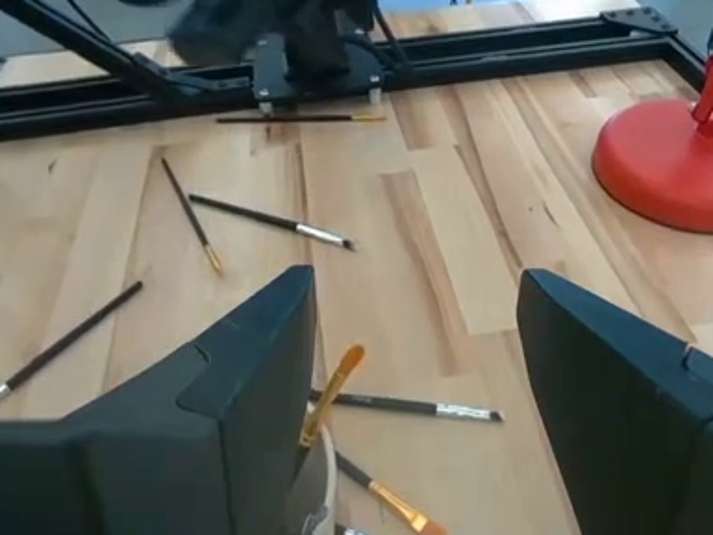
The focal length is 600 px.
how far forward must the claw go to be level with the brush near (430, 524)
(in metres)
Around 0.129 metres
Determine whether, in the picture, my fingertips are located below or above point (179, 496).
Above
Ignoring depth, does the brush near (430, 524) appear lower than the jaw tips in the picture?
Yes
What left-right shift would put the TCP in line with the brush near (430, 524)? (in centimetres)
Right by 2.0 centimetres
